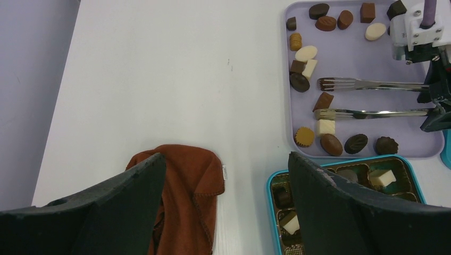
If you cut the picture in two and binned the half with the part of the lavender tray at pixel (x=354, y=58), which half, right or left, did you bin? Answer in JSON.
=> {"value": "right"}
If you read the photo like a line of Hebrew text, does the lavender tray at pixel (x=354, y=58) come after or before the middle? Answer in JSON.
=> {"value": "before"}
